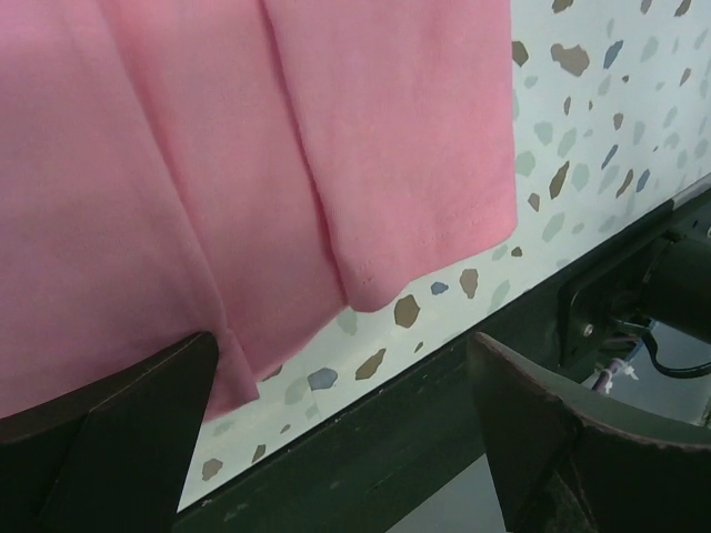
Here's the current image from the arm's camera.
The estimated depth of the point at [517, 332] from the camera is 265mm.
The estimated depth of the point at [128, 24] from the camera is 106mm.
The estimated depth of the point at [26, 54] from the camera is 98mm.
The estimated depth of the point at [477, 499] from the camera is 329mm.
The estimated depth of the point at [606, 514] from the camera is 66mm.
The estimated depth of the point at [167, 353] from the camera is 118mm.
